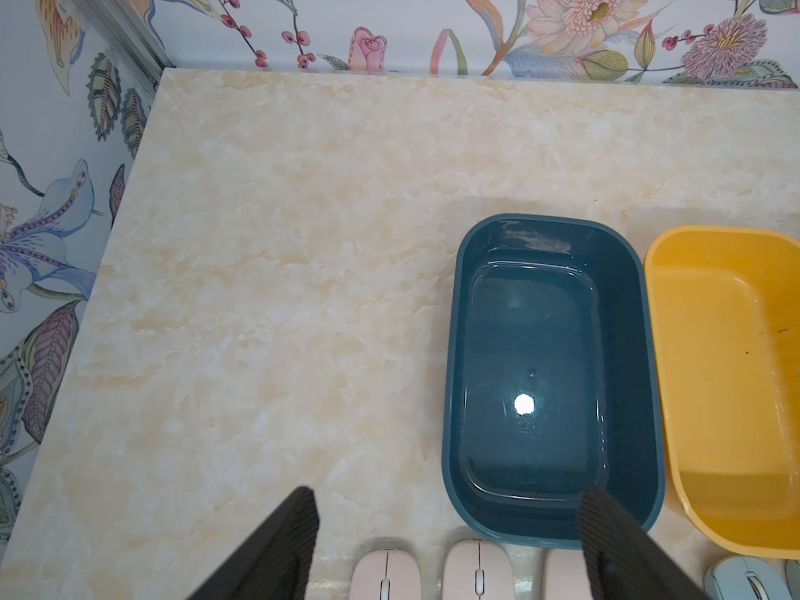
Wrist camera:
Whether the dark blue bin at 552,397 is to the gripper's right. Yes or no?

yes

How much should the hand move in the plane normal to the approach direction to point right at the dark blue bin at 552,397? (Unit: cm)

right 9.5, down 13.4

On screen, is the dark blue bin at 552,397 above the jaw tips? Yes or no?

yes

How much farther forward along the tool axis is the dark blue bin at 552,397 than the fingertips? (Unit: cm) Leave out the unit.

20.1

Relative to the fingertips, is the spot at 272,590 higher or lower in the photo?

lower

